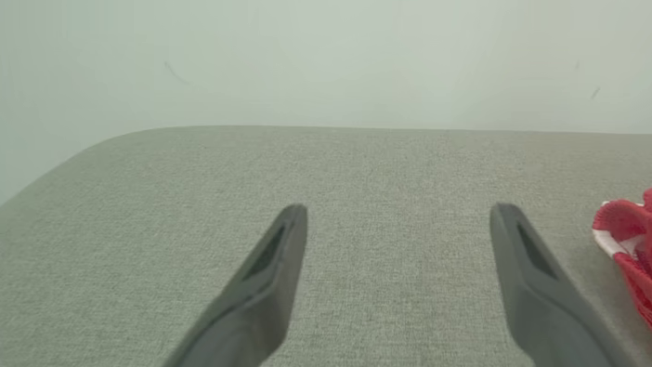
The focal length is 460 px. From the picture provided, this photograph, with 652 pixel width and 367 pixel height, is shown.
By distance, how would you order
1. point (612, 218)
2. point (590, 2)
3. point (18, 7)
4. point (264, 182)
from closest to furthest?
point (612, 218) → point (264, 182) → point (590, 2) → point (18, 7)

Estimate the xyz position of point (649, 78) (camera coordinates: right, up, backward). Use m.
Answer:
(0.454, 0.151, -0.576)

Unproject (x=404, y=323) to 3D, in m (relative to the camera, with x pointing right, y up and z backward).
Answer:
(0.043, -0.077, -0.240)

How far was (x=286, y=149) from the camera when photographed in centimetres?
45.4

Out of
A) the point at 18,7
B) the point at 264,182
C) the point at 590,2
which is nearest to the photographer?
the point at 264,182

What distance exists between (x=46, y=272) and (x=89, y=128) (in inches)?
18.71

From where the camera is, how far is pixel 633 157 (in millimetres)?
386

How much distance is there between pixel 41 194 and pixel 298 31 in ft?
1.200

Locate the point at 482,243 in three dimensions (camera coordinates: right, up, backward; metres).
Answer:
(0.104, -0.040, -0.287)

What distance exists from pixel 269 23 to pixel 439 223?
0.429m

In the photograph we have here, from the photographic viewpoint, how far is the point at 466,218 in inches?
12.30

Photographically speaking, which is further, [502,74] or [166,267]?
[502,74]

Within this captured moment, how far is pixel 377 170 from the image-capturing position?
388 mm

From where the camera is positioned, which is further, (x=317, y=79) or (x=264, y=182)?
(x=317, y=79)

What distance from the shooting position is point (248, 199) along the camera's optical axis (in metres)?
0.364

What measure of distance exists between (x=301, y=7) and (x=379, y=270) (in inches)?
17.67

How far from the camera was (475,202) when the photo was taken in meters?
0.332

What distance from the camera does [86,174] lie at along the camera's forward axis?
1.479 ft

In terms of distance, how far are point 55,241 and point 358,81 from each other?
427 mm

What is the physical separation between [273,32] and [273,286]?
59.3cm

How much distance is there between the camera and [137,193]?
39.6 centimetres

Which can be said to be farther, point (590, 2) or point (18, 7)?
point (18, 7)

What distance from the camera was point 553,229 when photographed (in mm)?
293
